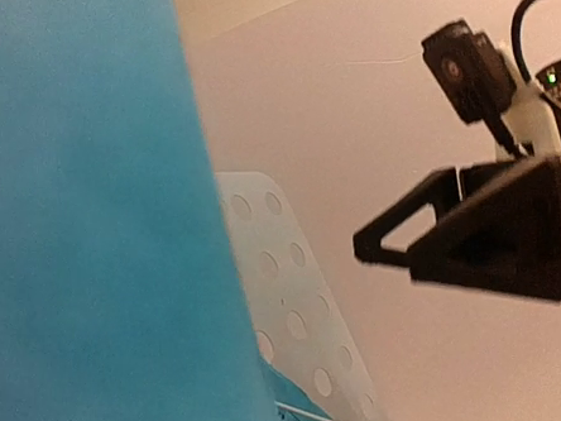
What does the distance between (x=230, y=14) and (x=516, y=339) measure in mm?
1077

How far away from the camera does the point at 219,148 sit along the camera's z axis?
61.5 cm

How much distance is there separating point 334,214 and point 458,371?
0.918ft

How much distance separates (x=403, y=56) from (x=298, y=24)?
0.16m

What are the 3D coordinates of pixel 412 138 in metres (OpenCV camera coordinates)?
(0.173, -0.095, 0.543)

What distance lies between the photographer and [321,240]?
0.58m

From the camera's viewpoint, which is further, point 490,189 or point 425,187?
point 425,187

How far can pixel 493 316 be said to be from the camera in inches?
20.53

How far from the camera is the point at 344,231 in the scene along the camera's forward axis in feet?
1.86

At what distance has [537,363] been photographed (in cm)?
50.2

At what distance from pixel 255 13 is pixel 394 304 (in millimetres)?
912

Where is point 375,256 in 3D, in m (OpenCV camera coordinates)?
(0.058, 0.028, 0.258)

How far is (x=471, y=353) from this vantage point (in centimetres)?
52.8

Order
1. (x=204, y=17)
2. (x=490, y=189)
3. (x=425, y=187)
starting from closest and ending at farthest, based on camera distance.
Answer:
(x=490, y=189)
(x=425, y=187)
(x=204, y=17)

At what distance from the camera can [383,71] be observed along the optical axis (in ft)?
1.81

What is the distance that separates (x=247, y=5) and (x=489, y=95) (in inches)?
42.27

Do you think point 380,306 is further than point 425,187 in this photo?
Yes

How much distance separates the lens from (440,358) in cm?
54.0

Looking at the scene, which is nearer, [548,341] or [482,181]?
[482,181]

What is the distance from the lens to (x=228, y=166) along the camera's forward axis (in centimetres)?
61.2

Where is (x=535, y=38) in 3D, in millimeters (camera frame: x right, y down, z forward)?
(350, -242, 494)

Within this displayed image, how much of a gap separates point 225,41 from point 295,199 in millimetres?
262

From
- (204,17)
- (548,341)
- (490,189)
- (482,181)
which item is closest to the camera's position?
(490,189)
